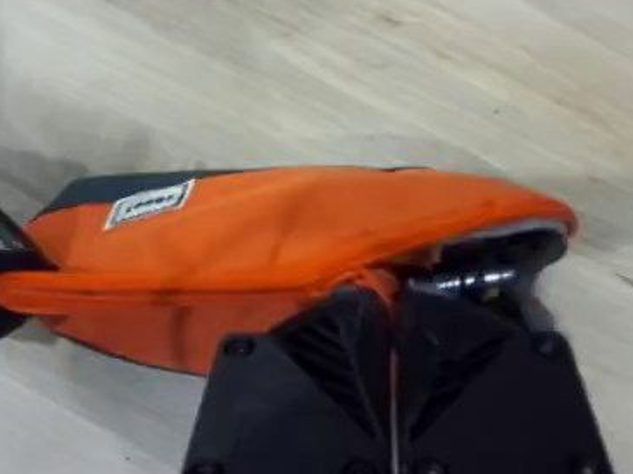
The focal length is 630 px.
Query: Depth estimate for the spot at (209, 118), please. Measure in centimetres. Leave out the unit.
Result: 31.0
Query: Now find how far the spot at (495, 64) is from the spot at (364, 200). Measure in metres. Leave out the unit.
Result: 0.118
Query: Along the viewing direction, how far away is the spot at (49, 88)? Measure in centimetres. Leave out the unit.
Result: 32.2
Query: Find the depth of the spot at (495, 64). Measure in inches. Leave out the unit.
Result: 11.5
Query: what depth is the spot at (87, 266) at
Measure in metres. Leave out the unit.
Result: 0.246
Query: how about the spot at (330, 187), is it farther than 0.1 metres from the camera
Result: Yes.
